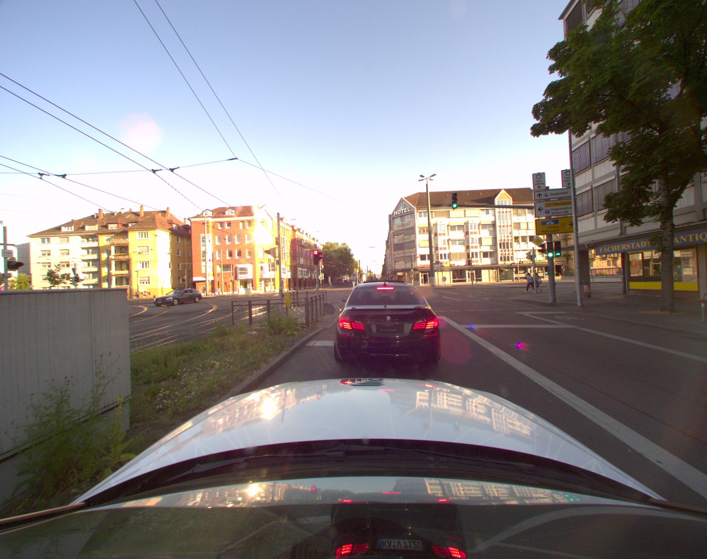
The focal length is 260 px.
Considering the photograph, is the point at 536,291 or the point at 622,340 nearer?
the point at 622,340

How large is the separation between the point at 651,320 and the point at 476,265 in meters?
50.9

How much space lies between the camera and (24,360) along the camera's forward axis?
5.88 meters

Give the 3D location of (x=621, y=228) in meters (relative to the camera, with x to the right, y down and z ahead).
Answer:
(14.88, -2.73, 14.95)

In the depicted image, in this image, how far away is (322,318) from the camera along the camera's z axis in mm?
9648

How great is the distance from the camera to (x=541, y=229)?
1397 cm

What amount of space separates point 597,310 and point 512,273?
53.2 meters

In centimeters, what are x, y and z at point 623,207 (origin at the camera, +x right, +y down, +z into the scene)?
(1099, -290, 1097)

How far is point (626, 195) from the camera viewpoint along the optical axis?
431 inches

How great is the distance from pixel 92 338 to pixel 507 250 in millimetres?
64096

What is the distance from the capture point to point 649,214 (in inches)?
358

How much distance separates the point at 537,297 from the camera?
16.3 metres

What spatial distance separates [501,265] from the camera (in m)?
55.7

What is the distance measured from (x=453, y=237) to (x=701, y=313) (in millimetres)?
50727

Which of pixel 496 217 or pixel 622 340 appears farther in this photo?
pixel 496 217

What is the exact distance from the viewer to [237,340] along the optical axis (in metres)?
6.43

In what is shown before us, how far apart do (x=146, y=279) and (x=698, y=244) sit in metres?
75.9

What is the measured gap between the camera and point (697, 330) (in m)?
6.48

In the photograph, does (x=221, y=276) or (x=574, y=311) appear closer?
(x=574, y=311)

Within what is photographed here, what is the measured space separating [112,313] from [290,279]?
2794 inches

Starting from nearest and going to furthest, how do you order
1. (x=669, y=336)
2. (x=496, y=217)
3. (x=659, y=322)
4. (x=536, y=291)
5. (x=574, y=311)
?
(x=669, y=336), (x=659, y=322), (x=574, y=311), (x=536, y=291), (x=496, y=217)

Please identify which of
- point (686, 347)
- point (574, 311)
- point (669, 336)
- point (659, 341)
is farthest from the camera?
point (574, 311)

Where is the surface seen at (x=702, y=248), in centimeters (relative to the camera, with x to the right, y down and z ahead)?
(1475, -125, 1133)
